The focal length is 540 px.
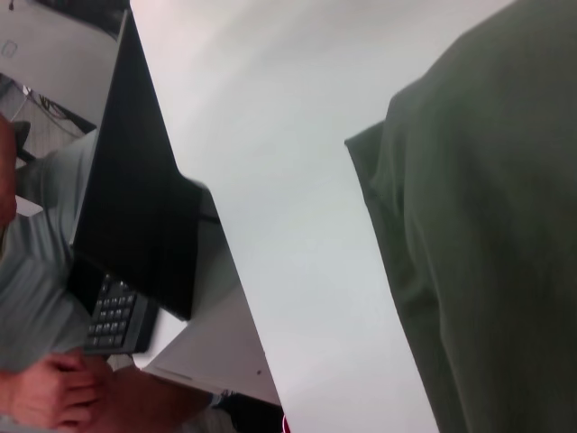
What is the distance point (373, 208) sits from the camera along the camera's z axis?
0.316 meters

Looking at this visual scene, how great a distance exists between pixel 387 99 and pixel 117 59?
1.510 feet

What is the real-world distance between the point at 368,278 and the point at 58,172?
3.047 ft

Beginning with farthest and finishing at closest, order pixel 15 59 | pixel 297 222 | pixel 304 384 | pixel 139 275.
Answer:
1. pixel 15 59
2. pixel 139 275
3. pixel 297 222
4. pixel 304 384

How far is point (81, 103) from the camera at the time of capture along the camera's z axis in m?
1.483

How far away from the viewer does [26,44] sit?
1.452 meters

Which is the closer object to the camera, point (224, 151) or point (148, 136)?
point (224, 151)

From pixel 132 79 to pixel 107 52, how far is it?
38.42 inches

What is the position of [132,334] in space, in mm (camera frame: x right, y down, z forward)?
(-217, 156, 741)

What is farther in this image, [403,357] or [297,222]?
[297,222]

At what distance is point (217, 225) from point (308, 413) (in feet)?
1.556

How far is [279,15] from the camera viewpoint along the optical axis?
49.3 centimetres

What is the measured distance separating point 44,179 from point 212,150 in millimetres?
771

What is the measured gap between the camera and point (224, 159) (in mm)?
452

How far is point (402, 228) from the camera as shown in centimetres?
29.9

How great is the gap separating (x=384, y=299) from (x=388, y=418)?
0.062 m

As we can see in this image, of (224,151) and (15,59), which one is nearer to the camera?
(224,151)

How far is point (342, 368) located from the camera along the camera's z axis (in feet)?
0.987

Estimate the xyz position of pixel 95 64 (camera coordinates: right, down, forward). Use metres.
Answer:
(-0.551, -0.427, 1.529)

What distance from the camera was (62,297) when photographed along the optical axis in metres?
1.127

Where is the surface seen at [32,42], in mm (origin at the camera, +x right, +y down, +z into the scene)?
(-691, -466, 1461)

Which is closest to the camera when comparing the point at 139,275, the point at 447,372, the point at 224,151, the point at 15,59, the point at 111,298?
the point at 447,372

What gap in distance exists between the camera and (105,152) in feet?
2.024
